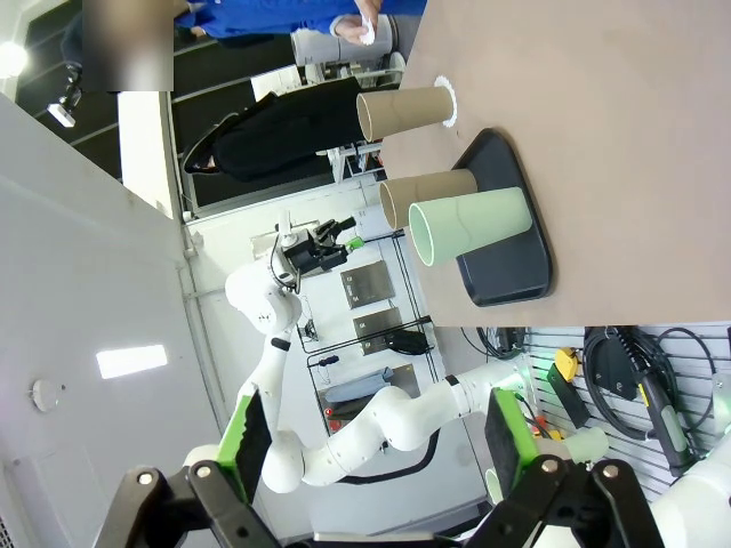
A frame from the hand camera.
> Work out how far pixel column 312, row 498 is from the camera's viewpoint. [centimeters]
About 393.7 centimeters
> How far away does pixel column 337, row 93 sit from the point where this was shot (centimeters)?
About 240.9 centimeters
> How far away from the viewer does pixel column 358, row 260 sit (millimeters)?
About 4345 millimeters
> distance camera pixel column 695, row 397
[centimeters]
About 45.0 centimeters
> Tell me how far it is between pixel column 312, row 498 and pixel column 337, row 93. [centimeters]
About 376.7 centimeters
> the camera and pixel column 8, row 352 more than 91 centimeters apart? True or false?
True
